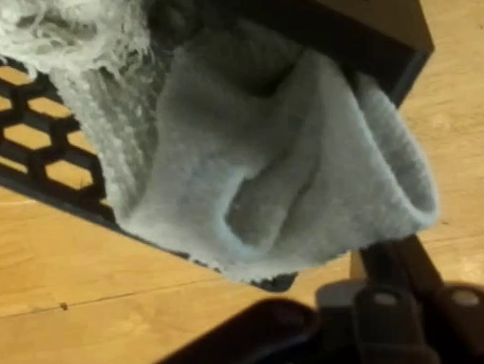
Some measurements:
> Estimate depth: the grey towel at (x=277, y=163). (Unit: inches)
6.5 inches
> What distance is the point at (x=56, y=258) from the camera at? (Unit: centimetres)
36.9 centimetres
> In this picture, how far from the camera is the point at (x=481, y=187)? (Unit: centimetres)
31.6 centimetres
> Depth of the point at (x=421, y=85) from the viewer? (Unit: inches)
11.5 inches
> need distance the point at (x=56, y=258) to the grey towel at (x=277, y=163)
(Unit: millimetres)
234 millimetres
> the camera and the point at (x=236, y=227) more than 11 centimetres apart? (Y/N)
Y
